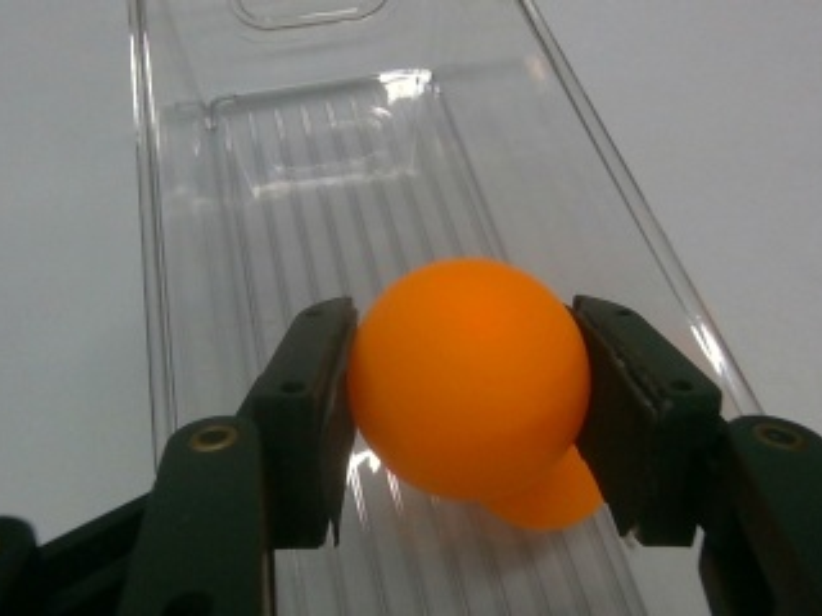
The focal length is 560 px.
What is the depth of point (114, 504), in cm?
15.6
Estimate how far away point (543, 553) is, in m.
0.151
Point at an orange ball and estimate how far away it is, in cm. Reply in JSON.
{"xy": [468, 376], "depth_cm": 6.8}
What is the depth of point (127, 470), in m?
0.160
